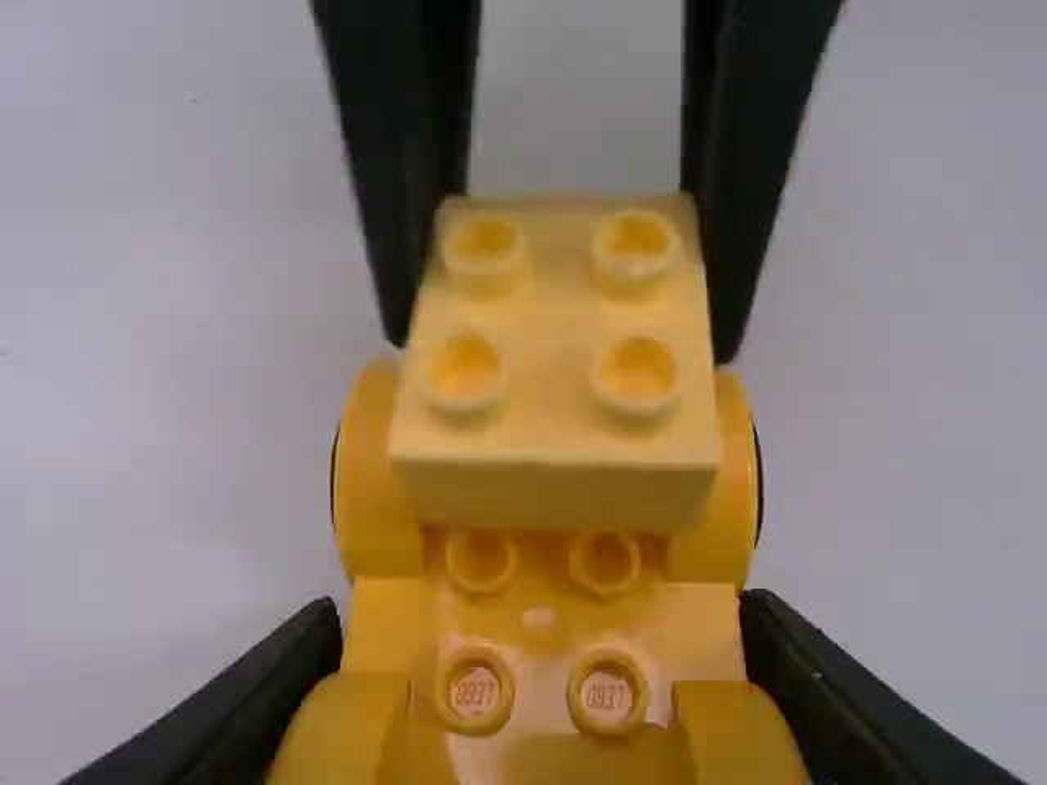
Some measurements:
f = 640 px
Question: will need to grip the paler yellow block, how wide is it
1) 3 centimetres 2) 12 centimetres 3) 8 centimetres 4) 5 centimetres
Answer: 1

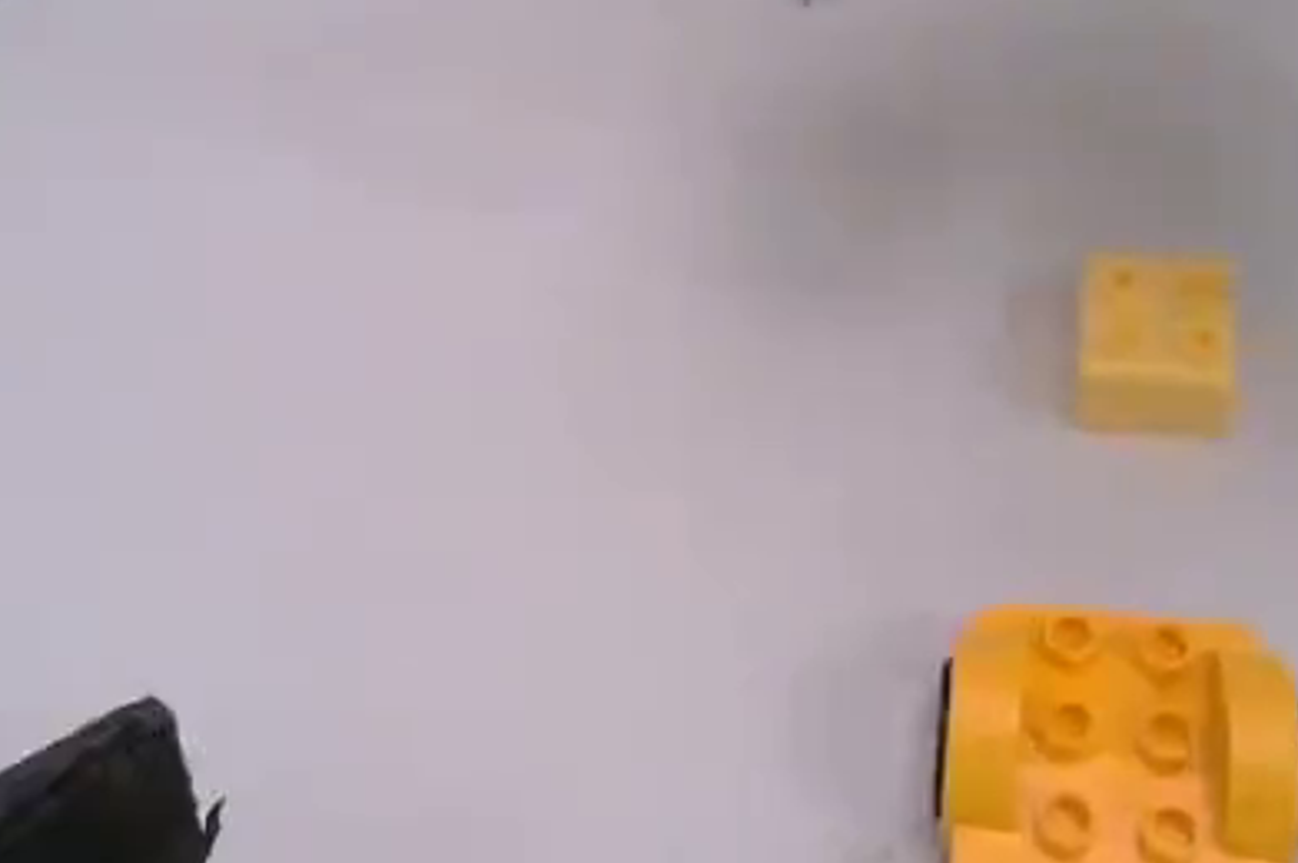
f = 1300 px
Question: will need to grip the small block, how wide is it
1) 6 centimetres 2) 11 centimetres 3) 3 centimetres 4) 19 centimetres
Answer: 3

